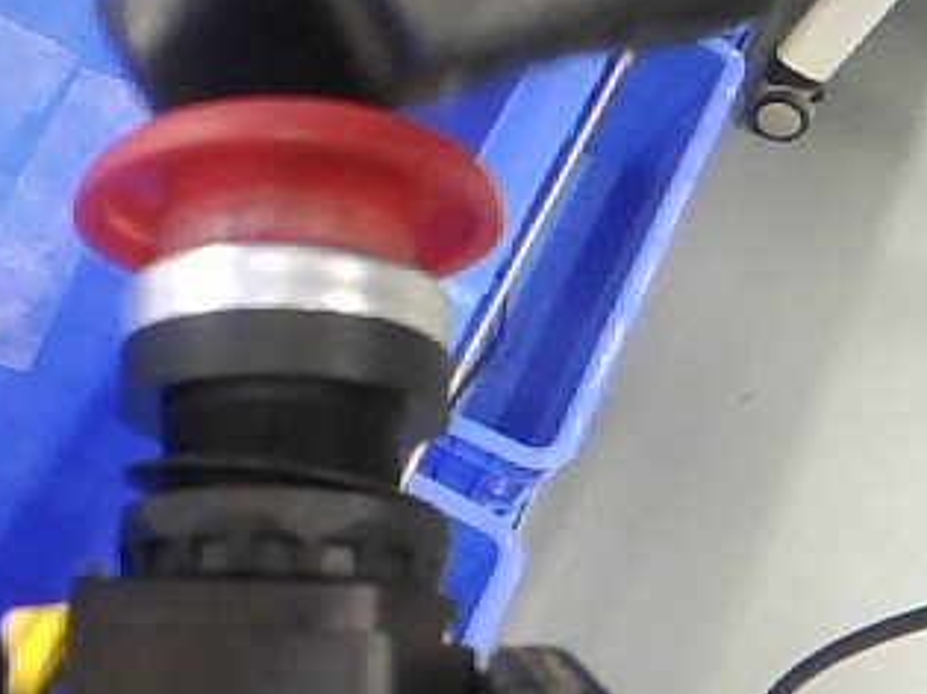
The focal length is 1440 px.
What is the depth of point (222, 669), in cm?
10.3
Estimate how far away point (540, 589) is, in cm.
137.1
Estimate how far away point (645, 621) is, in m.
1.36
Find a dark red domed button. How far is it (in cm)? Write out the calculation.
Location: (345, 174)
Opposite edges: (84, 182), (493, 186)
Span in pixels = sqrt((493 - 84)**2 + (186 - 182)**2) = 409 px
Actual span ~ 3.4 cm
Depth = focal length * actual span / span in pixels = 1440 * 3.4 / 409 = 12.0 cm
